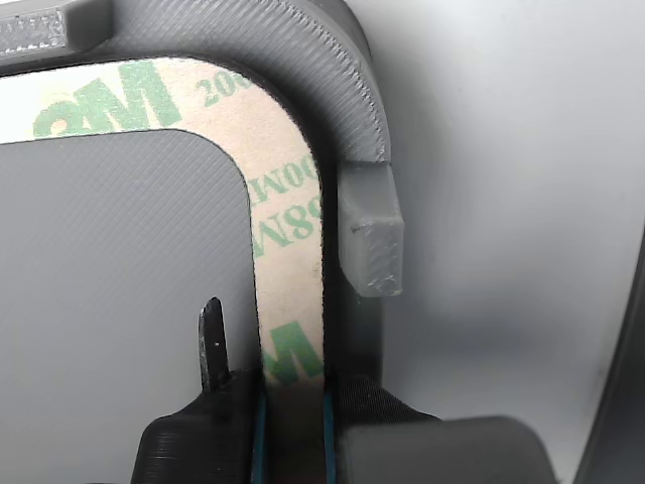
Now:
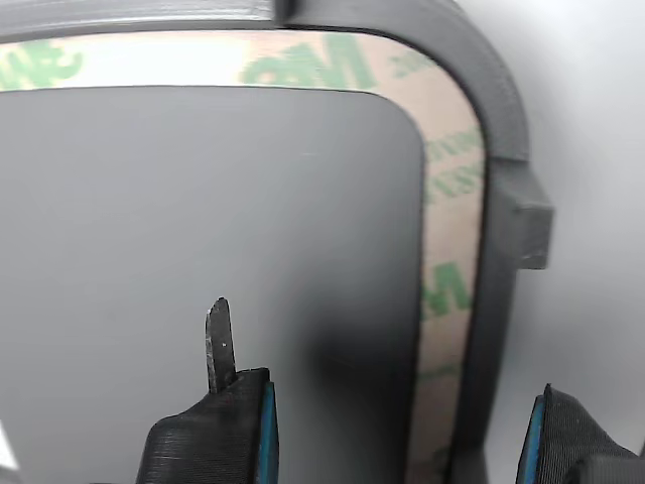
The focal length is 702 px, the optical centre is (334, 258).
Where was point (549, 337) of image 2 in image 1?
[465, 342]
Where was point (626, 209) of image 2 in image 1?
[536, 194]
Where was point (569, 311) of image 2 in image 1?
[484, 312]
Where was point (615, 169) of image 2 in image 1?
[517, 152]
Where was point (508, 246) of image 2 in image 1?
[350, 271]
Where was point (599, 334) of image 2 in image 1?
[522, 333]
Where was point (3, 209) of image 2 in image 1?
out of view
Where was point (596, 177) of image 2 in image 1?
[495, 163]
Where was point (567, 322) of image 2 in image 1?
[483, 324]
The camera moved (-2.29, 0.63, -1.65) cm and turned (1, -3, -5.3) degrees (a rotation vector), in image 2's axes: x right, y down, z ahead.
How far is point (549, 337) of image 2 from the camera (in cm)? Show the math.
Match in image 1: (465, 342)
Lens distortion: too large to triangulate
Depth by eye ≈ 20.9 cm
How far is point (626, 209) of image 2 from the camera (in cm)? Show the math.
Match in image 1: (536, 194)
Lens distortion: too large to triangulate
Depth by eye ≈ 18.4 cm
